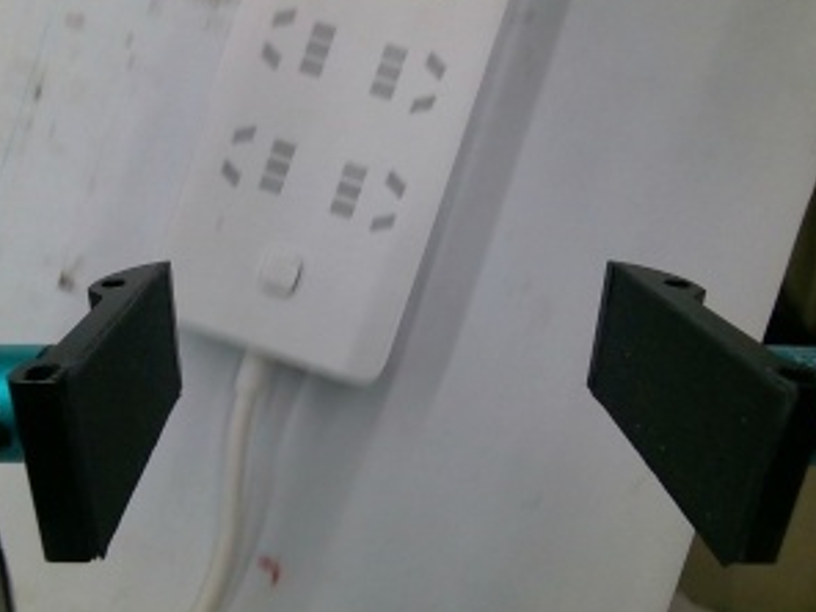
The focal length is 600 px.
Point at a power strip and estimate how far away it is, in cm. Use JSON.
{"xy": [365, 37], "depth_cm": 20.0}
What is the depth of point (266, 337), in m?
0.201
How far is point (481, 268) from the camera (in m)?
0.227
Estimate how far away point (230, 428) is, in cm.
21.9
